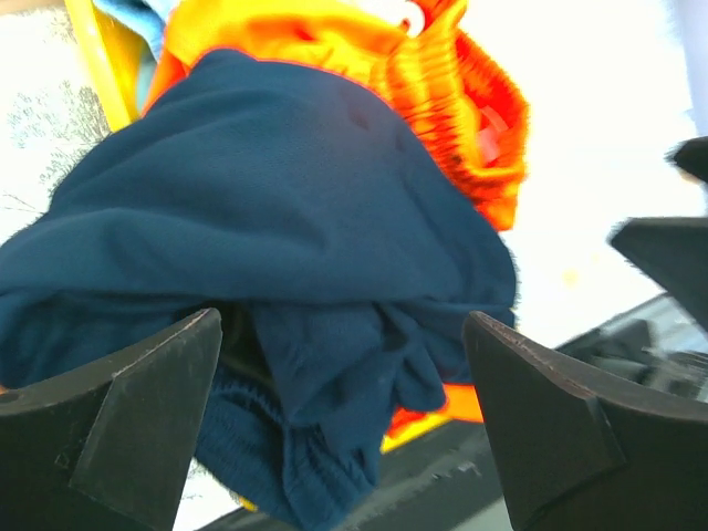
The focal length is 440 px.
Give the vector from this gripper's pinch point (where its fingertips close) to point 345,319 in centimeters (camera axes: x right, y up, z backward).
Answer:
(0.2, -0.3, -3.5)

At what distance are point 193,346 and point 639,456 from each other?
10.6cm

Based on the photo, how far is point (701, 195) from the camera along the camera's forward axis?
0.527 m

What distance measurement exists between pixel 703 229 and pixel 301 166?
0.144m

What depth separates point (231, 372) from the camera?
0.790 feet

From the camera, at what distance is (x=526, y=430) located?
0.099m

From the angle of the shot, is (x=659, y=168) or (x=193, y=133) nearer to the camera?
(x=193, y=133)

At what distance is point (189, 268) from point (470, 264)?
0.136m

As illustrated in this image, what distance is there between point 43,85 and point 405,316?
0.933 ft

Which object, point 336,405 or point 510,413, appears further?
point 336,405

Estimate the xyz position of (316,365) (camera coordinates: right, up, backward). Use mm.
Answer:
(-12, -41, -186)

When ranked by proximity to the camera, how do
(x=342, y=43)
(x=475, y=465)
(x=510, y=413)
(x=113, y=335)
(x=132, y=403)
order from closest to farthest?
(x=132, y=403), (x=510, y=413), (x=113, y=335), (x=342, y=43), (x=475, y=465)

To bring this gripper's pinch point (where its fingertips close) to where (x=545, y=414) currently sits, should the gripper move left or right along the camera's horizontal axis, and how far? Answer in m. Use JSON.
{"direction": "right", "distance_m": 0.043}

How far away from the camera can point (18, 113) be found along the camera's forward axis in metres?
0.284

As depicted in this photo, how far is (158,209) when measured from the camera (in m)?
0.160

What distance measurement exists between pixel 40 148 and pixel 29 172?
0.017 m

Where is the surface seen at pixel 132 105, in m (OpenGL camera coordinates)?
(-0.130, 0.100, -0.263)

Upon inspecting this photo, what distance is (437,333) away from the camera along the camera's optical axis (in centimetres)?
26.2

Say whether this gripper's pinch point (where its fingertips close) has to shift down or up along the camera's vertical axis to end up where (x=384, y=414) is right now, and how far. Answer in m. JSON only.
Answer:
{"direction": "down", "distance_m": 0.064}

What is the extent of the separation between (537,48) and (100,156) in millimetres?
424

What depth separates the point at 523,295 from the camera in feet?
1.435

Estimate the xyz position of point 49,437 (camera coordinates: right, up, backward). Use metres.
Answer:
(-0.044, -0.025, -0.064)

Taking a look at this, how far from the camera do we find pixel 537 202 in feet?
1.440

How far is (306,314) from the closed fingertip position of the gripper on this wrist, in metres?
0.040

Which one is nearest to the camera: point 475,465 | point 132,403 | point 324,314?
point 132,403

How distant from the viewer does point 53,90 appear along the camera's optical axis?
290 millimetres

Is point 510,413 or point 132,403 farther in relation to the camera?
point 510,413
